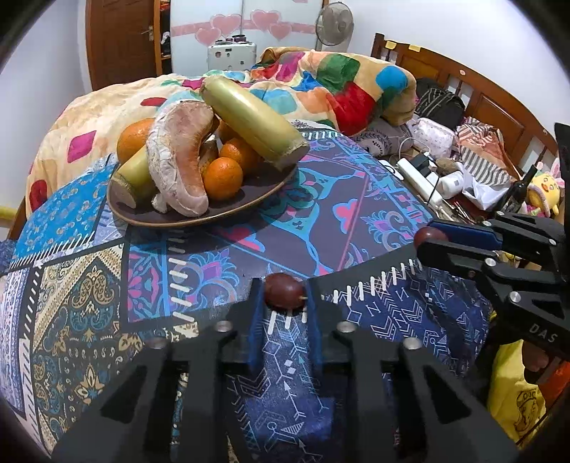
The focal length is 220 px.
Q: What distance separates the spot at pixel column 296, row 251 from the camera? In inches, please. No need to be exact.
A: The spot at pixel column 296, row 251 sits about 6 in away.
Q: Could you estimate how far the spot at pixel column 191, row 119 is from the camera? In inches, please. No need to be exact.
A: The spot at pixel column 191, row 119 sits about 6 in away.
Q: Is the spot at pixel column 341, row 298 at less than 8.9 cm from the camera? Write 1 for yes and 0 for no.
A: 0
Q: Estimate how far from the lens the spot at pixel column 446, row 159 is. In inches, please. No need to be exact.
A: It's about 25 in away.
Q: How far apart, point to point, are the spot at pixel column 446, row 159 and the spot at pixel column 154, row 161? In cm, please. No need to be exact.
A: approx 89 cm
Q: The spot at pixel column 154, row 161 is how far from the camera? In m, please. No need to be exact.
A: Depth: 0.12 m.
